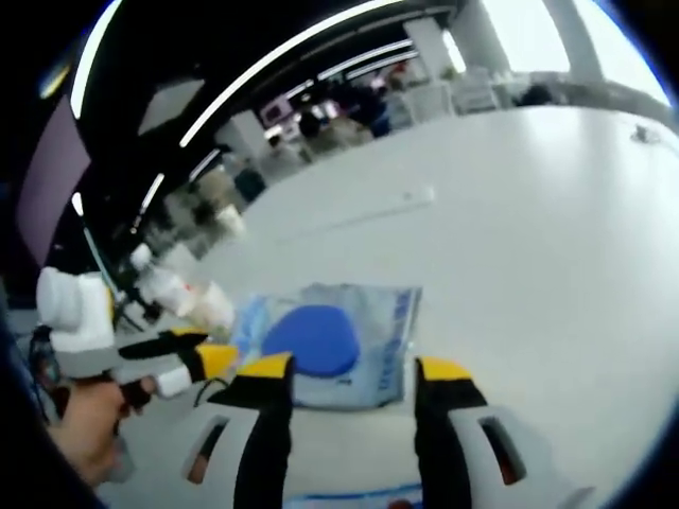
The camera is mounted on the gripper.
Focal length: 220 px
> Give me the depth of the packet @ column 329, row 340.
~188 mm.
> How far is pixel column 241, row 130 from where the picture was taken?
~3912 mm.
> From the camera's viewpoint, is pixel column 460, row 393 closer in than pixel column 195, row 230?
Yes.
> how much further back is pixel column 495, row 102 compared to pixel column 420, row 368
~1770 mm.
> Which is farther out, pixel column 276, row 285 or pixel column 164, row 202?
Pixel column 164, row 202.
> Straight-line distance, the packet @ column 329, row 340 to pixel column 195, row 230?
~5309 mm.
